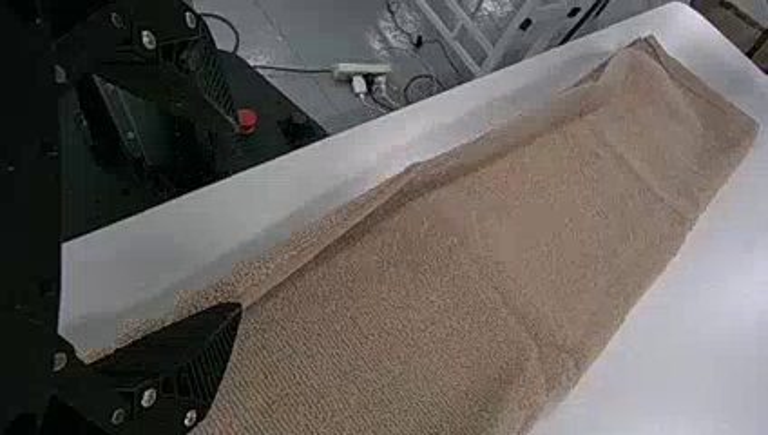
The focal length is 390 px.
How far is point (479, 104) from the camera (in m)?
0.318
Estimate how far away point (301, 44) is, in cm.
140.0
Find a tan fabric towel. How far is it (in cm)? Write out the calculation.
Location: (435, 312)
Edges: (412, 169), (550, 403)
Span in pixels = sqrt((550 - 412)^2 + (403 - 169)^2) = 272 px
Real span: about 15.7 cm
Depth = focal length * real span / span in pixels = 390 * 15.7 / 272 = 22.5 cm
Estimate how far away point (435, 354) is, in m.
0.210
